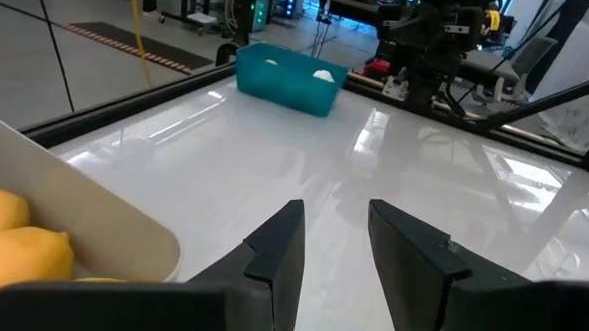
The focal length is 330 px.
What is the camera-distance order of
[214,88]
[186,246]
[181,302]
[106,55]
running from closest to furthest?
[181,302] < [186,246] < [214,88] < [106,55]

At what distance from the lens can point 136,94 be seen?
17.91 inches

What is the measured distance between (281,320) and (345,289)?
21.4 cm

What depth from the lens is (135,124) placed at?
41.0 centimetres

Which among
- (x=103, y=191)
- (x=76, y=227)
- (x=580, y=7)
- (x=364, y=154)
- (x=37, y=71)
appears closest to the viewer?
(x=103, y=191)

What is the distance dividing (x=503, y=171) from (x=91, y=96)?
252.1 cm

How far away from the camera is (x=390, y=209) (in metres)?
0.095

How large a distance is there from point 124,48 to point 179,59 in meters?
0.521

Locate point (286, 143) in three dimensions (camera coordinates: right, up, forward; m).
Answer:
(-0.010, 0.031, 0.455)

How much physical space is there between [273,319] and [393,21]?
622mm

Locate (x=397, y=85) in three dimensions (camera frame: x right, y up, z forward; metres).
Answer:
(0.242, 0.189, 0.755)

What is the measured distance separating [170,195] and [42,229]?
0.114m

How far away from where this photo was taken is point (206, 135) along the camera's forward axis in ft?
1.396

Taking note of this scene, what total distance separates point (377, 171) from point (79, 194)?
1.130 ft

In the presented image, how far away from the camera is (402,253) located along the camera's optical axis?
0.252 feet

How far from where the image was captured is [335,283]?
0.268 metres

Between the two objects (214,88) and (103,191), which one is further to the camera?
(214,88)

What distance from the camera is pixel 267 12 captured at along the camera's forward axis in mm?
4781

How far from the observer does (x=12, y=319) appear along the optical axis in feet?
0.119

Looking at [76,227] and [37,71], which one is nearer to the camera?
[76,227]

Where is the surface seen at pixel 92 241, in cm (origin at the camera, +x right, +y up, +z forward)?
(-12.9, -4.9, 21.1)

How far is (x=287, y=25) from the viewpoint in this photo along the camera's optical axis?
511.8 cm

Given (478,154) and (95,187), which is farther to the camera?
(478,154)
